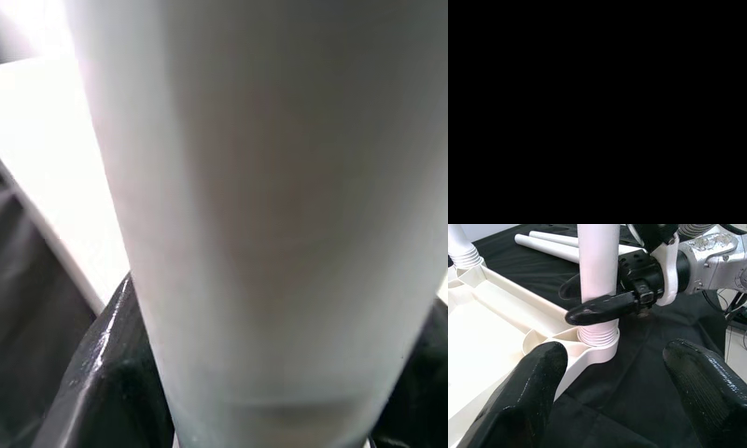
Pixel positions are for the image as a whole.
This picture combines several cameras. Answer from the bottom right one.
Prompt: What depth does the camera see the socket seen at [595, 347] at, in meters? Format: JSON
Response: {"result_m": 0.230}

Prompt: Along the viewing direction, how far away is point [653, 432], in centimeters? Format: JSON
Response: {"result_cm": 20.1}

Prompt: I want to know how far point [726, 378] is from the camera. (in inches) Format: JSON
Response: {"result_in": 2.4}

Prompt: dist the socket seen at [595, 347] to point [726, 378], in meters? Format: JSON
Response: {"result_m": 0.174}

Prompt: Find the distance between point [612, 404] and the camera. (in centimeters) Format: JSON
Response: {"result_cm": 22.5}

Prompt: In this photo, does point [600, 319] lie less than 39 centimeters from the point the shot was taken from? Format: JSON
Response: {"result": true}

